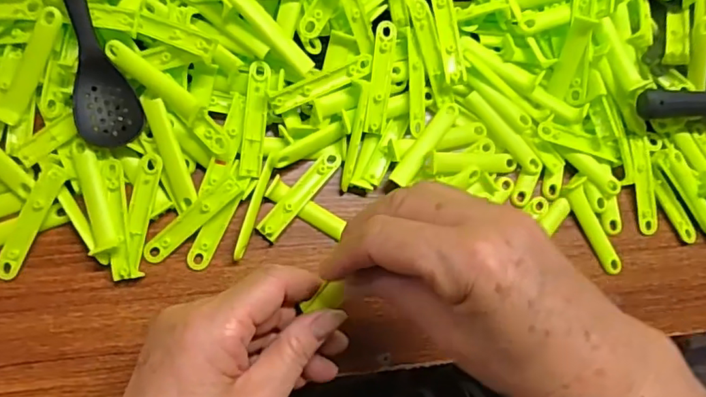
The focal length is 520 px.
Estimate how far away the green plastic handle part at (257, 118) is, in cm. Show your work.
Opposite edges: (261, 61), (249, 177)
Actual size ≈ 7.8 cm
Size in pixels = √((261 − 249)² + (177 − 61)²) = 117 px
Distance from the camera = focal length × actual size / size in pixels = 520 × 7.8 / 117 = 34.7 cm
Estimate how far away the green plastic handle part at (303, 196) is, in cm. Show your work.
Opposite edges: (337, 153), (263, 236)
Actual size ≈ 7.6 cm
Size in pixels = √((337 − 263)² + (236 − 153)²) = 111 px
Distance from the camera = focal length × actual size / size in pixels = 520 × 7.6 / 111 = 35.6 cm
